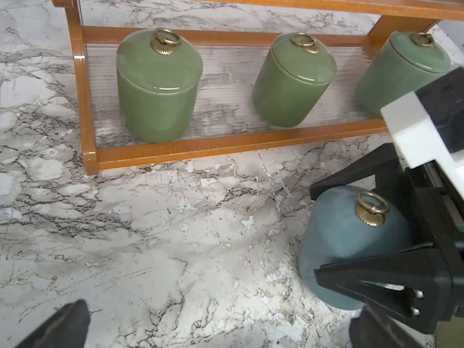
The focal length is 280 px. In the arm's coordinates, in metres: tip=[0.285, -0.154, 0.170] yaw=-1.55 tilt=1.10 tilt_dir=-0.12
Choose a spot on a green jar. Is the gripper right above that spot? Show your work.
Green jar: pixel (159, 62)
Going straight down, the gripper lands at: (167, 344)
Offset right in the picture ≈ -0.035 m
Offset up in the picture ≈ 0.178 m
Picture right, in the arm's axes = (cos(yaw), sin(yaw)) = (cos(-1.55), sin(-1.55)) = (0.021, -1.000)
Picture up, in the arm's axes = (-sin(yaw), cos(yaw)) = (1.000, 0.021)
Move = offset right × picture right + offset up × picture up = -0.035 × (0.021, -1.000) + 0.178 × (1.000, 0.021) = (0.177, 0.039) m
Target = tip + move = (0.285, -0.154) + (0.177, 0.039) = (0.462, -0.115) m
Length of the move = √(0.177² + 0.039²) = 0.181 m
Lined up (within 0.02 m)? 0.181 ≥ 0.02, so no
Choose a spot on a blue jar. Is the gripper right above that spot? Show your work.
Blue jar: pixel (340, 237)
Going straight down, the gripper lands at: (167, 344)
Offset right in the picture ≈ 0.119 m
Offset up in the picture ≈ 0.064 m
Picture right, in the arm's axes = (cos(yaw), sin(yaw)) = (cos(-1.55), sin(-1.55)) = (0.021, -1.000)
Picture up, in the arm's axes = (-sin(yaw), cos(yaw)) = (1.000, 0.021)
Move = offset right × picture right + offset up × picture up = 0.119 × (0.021, -1.000) + 0.064 × (1.000, 0.021) = (0.066, -0.118) m
Target = tip + move = (0.285, -0.154) + (0.066, -0.118) = (0.351, -0.272) m
Length of the move = √(0.066² + (-0.118)²) = 0.135 m
Lined up (within 0.02 m)? 0.135 ≥ 0.02, so no
